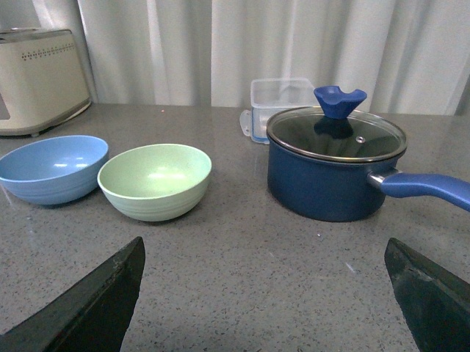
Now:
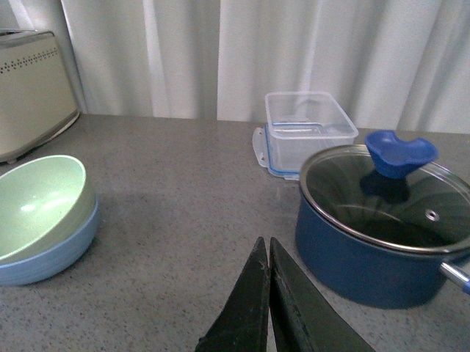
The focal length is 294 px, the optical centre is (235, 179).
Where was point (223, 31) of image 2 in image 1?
[215, 27]
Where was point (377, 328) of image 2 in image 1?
[325, 233]
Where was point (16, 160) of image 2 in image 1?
[38, 133]
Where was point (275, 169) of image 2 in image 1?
[257, 136]
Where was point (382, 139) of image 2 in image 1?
[329, 91]
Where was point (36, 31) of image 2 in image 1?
[56, 29]
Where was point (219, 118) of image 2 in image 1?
[213, 104]
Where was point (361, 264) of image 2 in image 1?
[309, 179]
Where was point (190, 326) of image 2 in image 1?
[179, 231]
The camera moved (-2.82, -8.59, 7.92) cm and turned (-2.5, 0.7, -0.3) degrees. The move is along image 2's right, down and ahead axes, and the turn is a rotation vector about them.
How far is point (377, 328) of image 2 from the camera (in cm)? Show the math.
In image 1: (325, 233)
Lens distortion: small
With the camera's turn undone = (325, 233) rotated by (2.5, -0.7, 0.3) degrees = (320, 220)
Disparity in y = 220 - 328 = -108 px
Pixels from centre = 220 - 179 = 41 px
Depth = (focal length * move down - pixels from centre * move ahead) / disparity = (294 * (-8.59) - 41 * 7.92) / (-108) = (-2525.46 - 324.72) / (-108) = -2850.18 / (-108) = 26.4 cm
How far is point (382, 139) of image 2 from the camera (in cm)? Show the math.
In image 1: (329, 91)
Lens distortion: small
With the camera's turn undone = (329, 91) rotated by (2.5, -0.7, 0.3) degrees = (327, 78)
Disparity in y = 78 - 139 = -61 px
Pixels from centre = 78 - 179 = -101 px
Depth = (focal length * move down - pixels from centre * move ahead) / disparity = (294 * (-8.59) - (-101) * 7.92) / (-61) = (-2525.46 - (-799.92)) / (-61) = -1725.54 / (-61) = 28.3 cm
